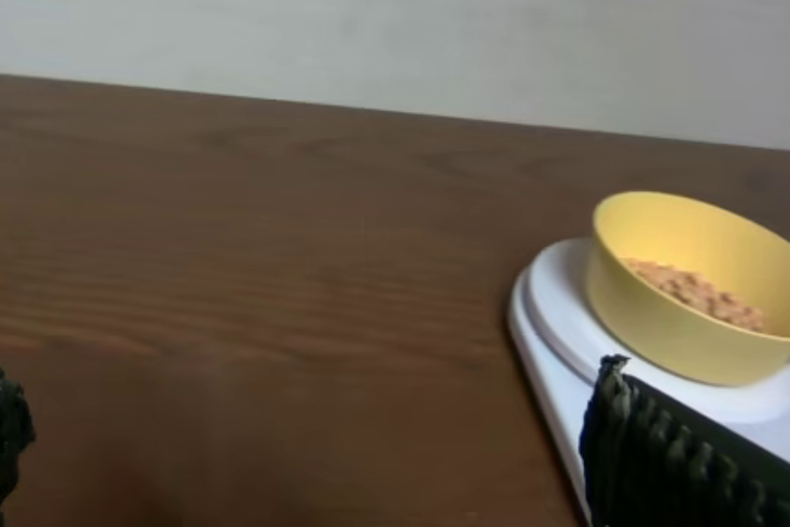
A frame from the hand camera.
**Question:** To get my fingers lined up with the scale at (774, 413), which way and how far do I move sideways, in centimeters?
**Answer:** right 22.8

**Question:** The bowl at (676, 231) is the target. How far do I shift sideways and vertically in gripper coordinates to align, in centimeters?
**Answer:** right 21.6, down 10.0

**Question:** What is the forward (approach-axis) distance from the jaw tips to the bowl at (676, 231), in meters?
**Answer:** 0.235

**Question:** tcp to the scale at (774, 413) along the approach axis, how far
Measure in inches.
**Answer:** 5.7

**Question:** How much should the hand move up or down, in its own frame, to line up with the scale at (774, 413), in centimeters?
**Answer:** down 15.1

